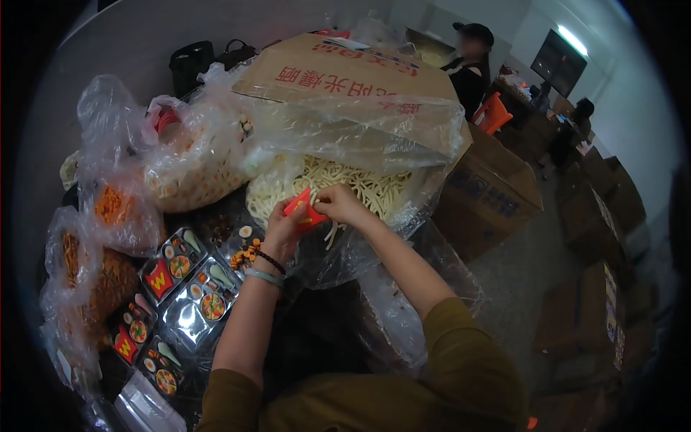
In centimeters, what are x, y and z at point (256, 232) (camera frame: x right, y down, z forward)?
(-21.8, 3.1, 48.2)

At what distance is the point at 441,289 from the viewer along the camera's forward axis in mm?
345

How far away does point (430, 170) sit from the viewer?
1.453 feet

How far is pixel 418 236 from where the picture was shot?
88.8 centimetres

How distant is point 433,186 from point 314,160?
324 millimetres

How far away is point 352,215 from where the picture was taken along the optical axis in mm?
382

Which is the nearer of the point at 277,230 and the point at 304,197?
the point at 277,230

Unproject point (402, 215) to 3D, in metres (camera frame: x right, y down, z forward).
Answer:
(0.118, -0.009, 0.494)

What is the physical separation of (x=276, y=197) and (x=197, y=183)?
0.198 m

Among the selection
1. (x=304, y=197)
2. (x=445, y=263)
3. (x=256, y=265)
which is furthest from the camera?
(x=445, y=263)

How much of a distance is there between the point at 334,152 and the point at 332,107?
81 millimetres

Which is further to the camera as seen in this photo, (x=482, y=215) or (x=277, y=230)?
(x=482, y=215)

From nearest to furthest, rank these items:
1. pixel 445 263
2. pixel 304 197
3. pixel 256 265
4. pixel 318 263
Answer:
pixel 256 265 → pixel 304 197 → pixel 318 263 → pixel 445 263

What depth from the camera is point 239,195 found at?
523mm

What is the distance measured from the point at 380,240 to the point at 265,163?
33.3 cm

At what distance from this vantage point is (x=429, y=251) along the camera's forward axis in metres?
0.854

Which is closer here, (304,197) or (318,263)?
(304,197)

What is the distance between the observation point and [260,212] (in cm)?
50.3

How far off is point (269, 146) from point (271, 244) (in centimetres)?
18.3

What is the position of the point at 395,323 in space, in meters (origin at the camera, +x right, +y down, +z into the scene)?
(0.133, 0.300, 0.578)

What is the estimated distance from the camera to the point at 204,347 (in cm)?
32.4

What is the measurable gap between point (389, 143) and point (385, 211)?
0.216m

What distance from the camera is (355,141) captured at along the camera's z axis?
0.372 m
